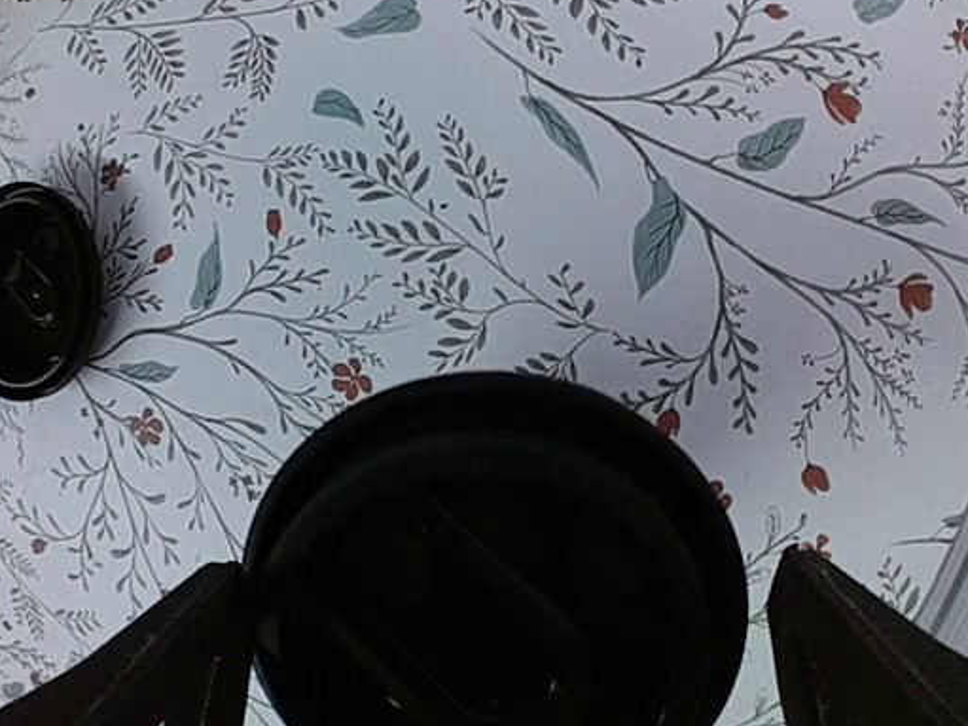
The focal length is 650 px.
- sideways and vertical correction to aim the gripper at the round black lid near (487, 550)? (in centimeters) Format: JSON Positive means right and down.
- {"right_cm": -0.3, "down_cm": -1.3}
